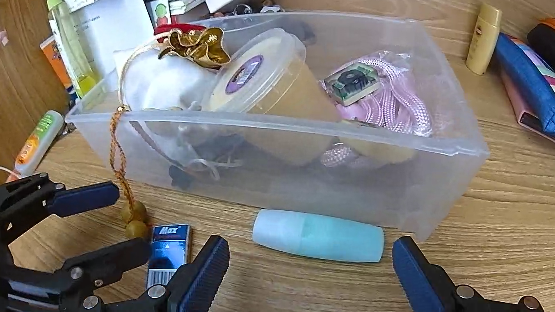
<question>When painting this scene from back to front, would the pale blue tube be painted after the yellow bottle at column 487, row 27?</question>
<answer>yes</answer>
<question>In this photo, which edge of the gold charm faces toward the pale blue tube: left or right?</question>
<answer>right</answer>
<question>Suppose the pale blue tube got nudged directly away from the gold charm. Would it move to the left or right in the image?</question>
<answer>right</answer>
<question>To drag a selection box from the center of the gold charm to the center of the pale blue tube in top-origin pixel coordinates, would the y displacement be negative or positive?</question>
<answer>positive</answer>
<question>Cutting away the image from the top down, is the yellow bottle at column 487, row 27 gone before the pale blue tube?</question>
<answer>yes</answer>
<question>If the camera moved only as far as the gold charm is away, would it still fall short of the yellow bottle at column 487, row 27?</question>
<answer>yes</answer>
